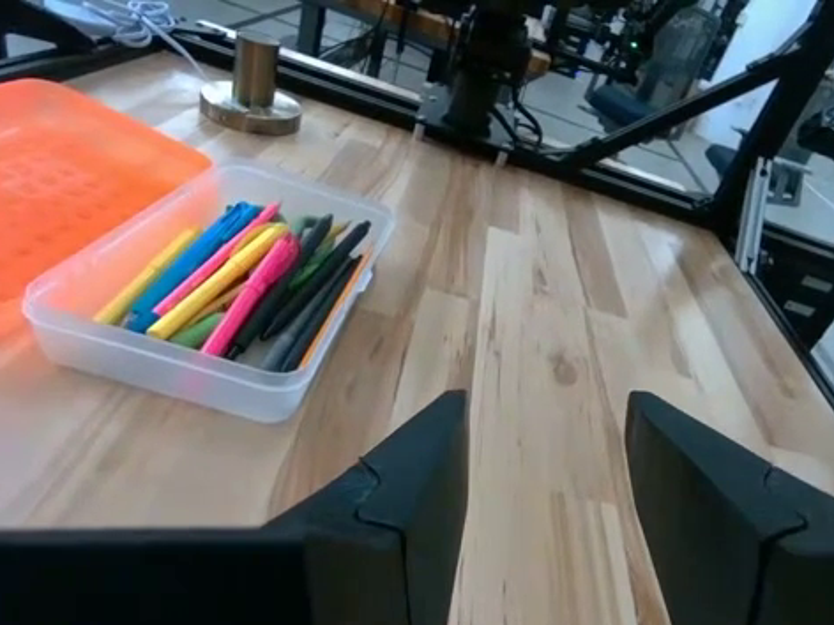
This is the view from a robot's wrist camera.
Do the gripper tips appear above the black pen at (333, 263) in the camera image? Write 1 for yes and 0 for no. 0.
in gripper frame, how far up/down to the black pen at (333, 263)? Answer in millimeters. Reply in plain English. The gripper's vertical error to the black pen at (333, 263), expressed in its own frame, is 39 mm down.
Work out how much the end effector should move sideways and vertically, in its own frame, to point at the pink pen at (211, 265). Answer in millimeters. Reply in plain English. Aligning the claw with the pink pen at (211, 265) in the end effector's frame takes 187 mm left and 29 mm down.
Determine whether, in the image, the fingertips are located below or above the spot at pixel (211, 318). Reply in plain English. The fingertips appear below the spot at pixel (211, 318) in the image.
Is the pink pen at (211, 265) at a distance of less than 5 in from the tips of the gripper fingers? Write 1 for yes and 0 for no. 0
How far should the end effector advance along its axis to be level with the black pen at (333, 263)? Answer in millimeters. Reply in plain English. Moving straight along its axis, the tool tip reaches the level of the black pen at (333, 263) after 280 mm.
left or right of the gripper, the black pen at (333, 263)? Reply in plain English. Relative to the end effector, the black pen at (333, 263) falls on the left.
